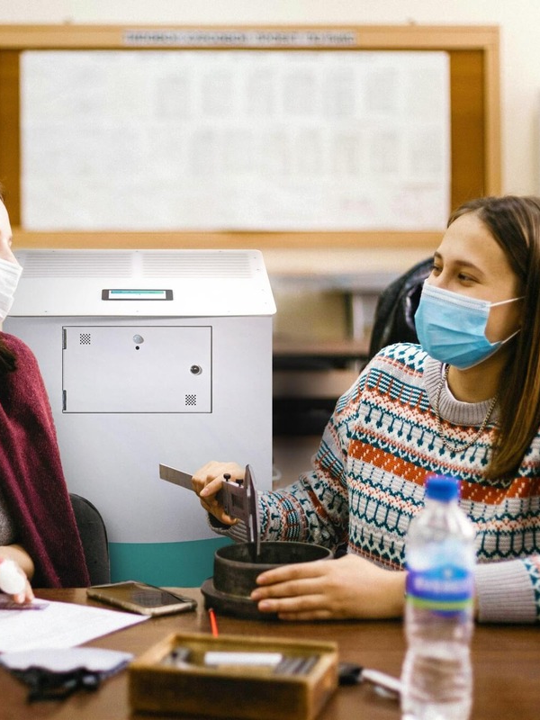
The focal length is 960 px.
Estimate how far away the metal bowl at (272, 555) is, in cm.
111.7
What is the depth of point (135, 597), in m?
1.161
